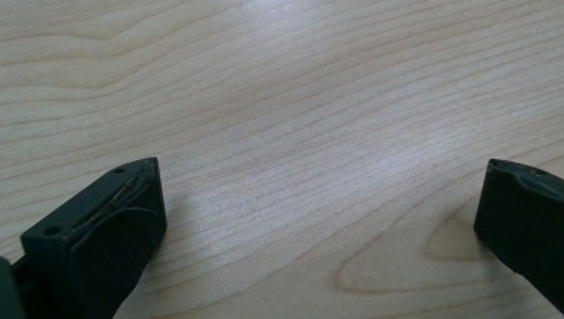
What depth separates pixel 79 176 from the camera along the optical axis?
0.341 feet

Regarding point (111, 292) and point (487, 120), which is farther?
point (487, 120)

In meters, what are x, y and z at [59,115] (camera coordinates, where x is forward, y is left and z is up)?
(0.114, 0.080, 0.016)

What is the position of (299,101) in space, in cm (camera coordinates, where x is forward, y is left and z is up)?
(11.4, -0.6, 2.1)

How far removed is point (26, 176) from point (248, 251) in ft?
0.25

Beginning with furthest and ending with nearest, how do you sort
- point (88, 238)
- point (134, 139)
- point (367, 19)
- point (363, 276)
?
point (367, 19)
point (134, 139)
point (363, 276)
point (88, 238)

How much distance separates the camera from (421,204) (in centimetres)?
9.7

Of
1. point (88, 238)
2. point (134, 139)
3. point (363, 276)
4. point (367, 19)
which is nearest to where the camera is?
point (88, 238)

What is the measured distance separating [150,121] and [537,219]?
112 mm

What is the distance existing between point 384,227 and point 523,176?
39 millimetres

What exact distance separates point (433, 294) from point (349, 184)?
39 mm

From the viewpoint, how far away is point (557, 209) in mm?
58

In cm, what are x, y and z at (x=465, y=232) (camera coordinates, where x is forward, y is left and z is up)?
(9.3, -5.5, -2.2)

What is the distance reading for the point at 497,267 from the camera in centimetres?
8.9

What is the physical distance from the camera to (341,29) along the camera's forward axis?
128 millimetres

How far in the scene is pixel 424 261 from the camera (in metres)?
0.09

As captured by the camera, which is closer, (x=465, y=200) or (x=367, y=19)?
(x=465, y=200)

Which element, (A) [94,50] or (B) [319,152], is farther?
(A) [94,50]

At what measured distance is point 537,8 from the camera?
0.432ft

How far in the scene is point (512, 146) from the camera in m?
0.10

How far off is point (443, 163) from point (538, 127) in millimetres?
38

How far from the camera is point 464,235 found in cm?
9.3

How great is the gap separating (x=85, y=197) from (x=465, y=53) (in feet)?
0.44
